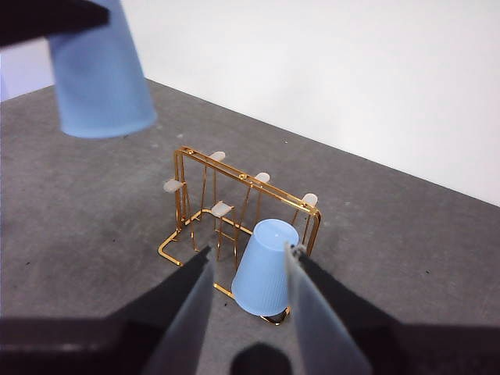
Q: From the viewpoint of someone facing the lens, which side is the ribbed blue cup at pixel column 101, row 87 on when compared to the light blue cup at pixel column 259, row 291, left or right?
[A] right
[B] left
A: [A] right
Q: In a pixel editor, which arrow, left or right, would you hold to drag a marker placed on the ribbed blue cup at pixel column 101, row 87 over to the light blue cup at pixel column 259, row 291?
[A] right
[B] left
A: [A] right
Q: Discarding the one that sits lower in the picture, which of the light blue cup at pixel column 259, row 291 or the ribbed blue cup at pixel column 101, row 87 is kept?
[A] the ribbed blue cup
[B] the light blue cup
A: [A] the ribbed blue cup
